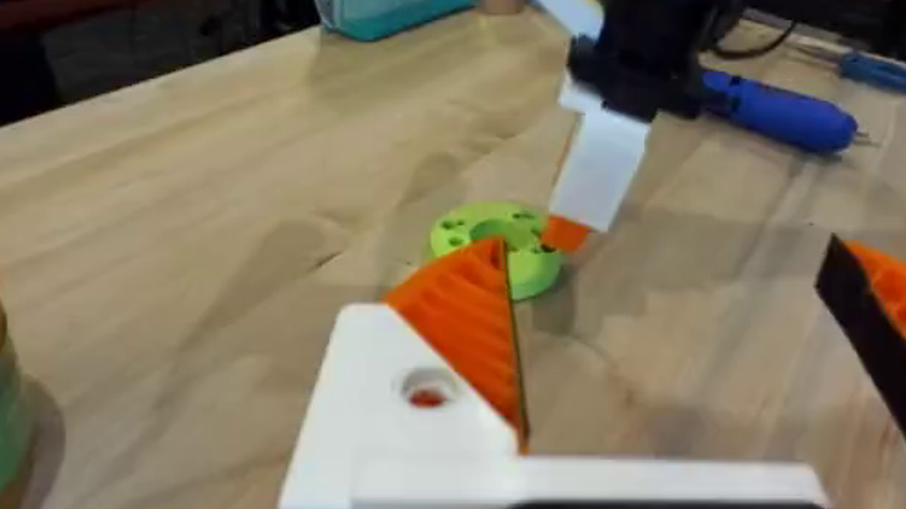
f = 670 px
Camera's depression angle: 38°
